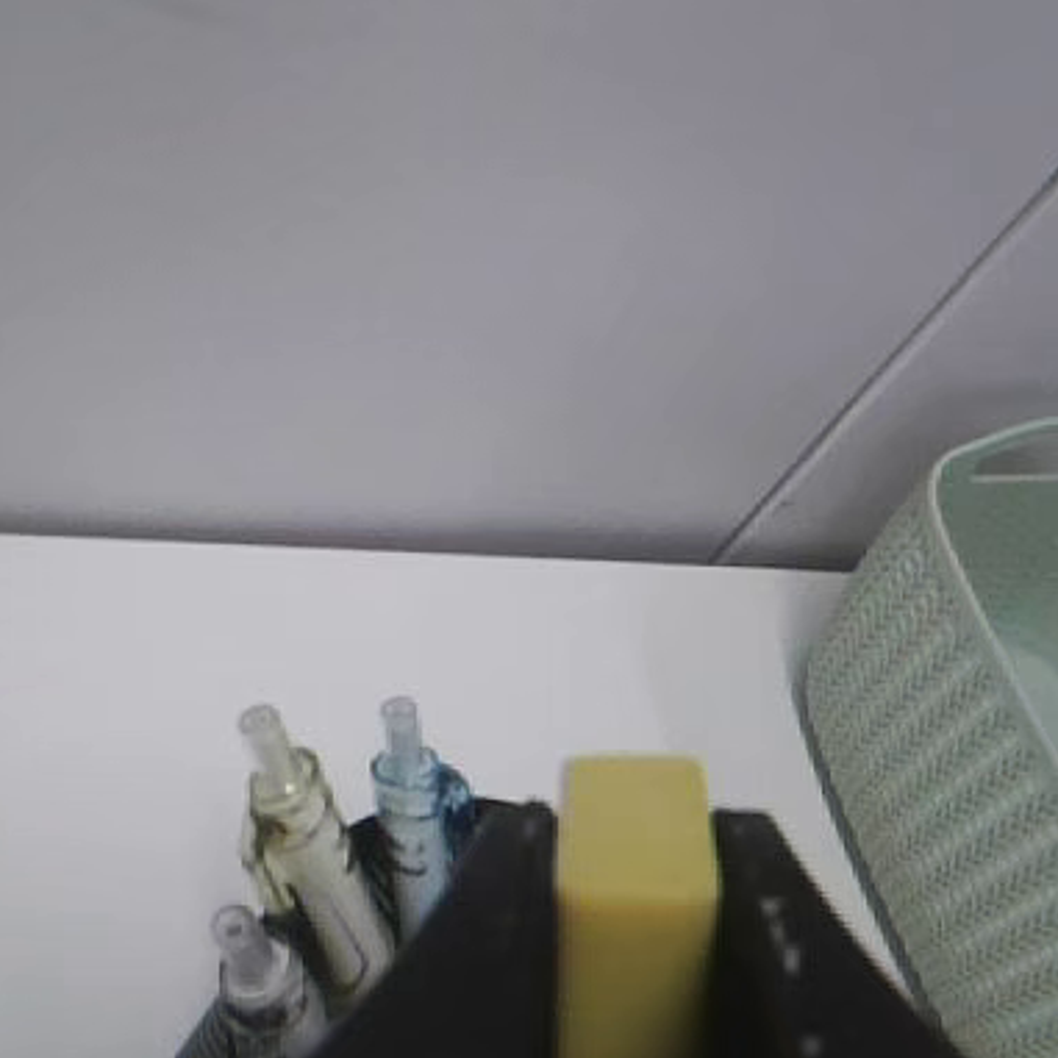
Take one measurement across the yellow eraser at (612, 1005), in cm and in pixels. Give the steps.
True span ≈ 1.1 cm
Endpoints: (560, 1004), (704, 1008)
Span in pixels = √((704 − 560)² + (1008 − 1004)²) = 144 px
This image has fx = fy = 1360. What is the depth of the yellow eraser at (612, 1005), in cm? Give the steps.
Distance from the camera = focal length × true span / span in pixels = 1360 × 1.1 / 144 = 10.4 cm
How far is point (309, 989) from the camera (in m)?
0.200
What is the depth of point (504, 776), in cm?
35.6
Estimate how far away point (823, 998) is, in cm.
8.5
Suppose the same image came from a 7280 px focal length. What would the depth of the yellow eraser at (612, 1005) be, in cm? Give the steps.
Distance from the camera = focal length × true span / span in pixels = 7280 × 1.1 / 144 = 55.6 cm
